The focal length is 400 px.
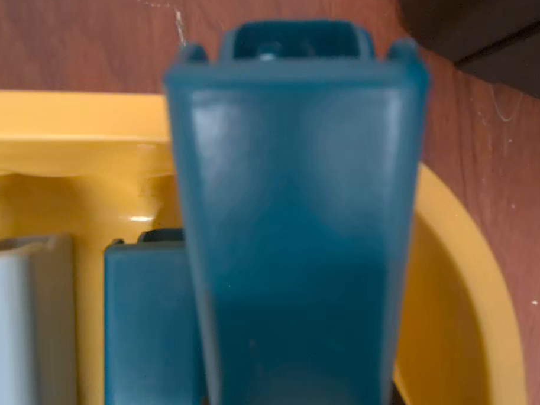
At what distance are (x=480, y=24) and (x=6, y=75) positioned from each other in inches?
5.92

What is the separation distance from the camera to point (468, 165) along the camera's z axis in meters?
0.146

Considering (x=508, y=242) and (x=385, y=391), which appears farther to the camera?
(x=508, y=242)

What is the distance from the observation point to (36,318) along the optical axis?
0.111 m

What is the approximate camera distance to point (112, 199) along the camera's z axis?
5.38 inches

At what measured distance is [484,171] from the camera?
0.481 ft

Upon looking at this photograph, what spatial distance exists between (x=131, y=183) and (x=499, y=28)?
0.385ft

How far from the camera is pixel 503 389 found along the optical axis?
76 millimetres

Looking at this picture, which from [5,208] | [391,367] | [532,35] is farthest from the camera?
[5,208]

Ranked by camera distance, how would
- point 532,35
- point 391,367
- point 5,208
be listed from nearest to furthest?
point 391,367 < point 532,35 < point 5,208

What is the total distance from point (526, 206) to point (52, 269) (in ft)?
0.540

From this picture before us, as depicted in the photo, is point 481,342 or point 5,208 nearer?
point 481,342

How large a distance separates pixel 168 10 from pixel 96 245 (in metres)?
0.078

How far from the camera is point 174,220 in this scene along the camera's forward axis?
13.7cm

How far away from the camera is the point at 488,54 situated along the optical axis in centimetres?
11.5

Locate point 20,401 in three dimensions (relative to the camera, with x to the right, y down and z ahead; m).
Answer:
(-0.060, 0.044, 0.109)

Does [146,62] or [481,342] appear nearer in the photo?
[481,342]

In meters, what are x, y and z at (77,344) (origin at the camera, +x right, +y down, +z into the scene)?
(-0.060, 0.041, 0.138)

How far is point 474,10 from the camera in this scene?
9.6 centimetres

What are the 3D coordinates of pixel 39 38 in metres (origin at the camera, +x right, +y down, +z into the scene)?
(-0.077, -0.052, 0.138)

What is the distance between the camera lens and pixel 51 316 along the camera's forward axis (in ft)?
0.392

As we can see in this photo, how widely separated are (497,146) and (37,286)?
0.158 metres
